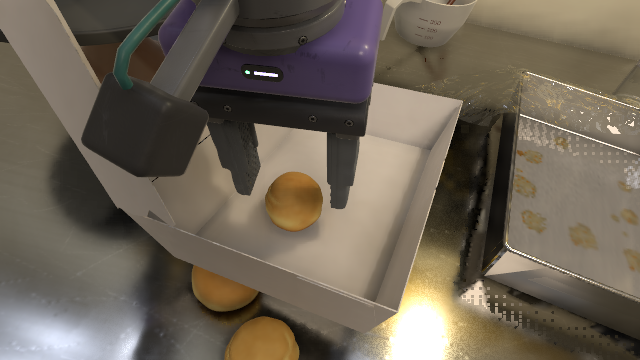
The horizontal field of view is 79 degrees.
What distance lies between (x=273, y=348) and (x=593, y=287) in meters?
0.23

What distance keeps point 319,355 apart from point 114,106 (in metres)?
0.22

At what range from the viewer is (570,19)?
578 mm

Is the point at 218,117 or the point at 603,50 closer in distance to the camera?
the point at 218,117

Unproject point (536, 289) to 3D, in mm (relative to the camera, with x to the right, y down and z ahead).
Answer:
(172, 87, 308)

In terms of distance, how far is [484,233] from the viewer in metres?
0.35

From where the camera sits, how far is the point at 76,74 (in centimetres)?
16.9

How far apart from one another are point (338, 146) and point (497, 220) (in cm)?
19.1

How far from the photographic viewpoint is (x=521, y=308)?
12.22 inches

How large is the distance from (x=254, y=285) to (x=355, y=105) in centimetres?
13.3

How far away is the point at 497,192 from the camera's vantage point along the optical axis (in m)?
0.36

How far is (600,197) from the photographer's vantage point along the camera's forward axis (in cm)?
39.8

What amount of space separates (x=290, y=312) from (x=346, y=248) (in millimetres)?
64

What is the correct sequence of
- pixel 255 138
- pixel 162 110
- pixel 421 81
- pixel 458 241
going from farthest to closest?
pixel 421 81, pixel 458 241, pixel 255 138, pixel 162 110

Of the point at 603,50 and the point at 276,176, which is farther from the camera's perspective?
the point at 603,50

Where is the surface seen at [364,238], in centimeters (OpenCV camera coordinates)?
(3.3, 4.3, 28.6)

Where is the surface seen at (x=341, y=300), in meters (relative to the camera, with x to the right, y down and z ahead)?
(0.011, 0.061, 0.197)

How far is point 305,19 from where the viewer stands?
0.482 feet

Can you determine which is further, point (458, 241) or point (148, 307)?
point (458, 241)

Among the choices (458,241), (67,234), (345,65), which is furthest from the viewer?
(458,241)

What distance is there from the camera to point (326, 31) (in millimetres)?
157

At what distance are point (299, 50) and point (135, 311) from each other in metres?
0.22

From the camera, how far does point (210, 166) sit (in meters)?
0.30
